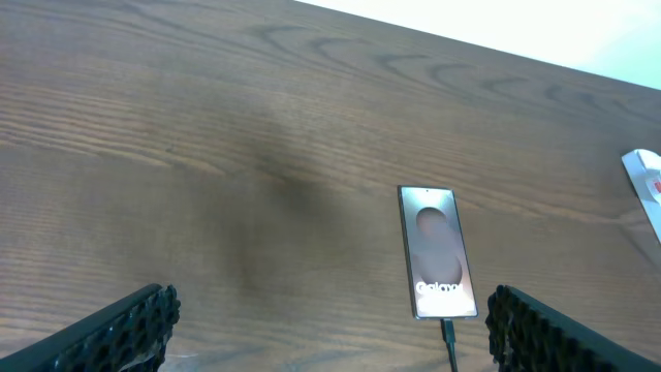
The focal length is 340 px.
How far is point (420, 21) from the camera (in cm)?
59.4
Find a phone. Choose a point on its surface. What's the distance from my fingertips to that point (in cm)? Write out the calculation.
Where the fingertips would meet: pixel (329, 305), depth ≈ 9.5 cm
Phone: pixel (437, 258), depth ≈ 40.2 cm
Forward = object depth − fingertip depth = 40.2 − 9.5 = 30.7 cm
Right of the fingertips ≈ 12.6 cm
Down from the fingertips ≈ 5.3 cm
Straight-line distance = √(forward² + right² + down²) = √(30.7² + 12.6² + 5.3²) = 33.6 cm
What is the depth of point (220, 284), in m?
0.337
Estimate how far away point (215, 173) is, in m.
0.390
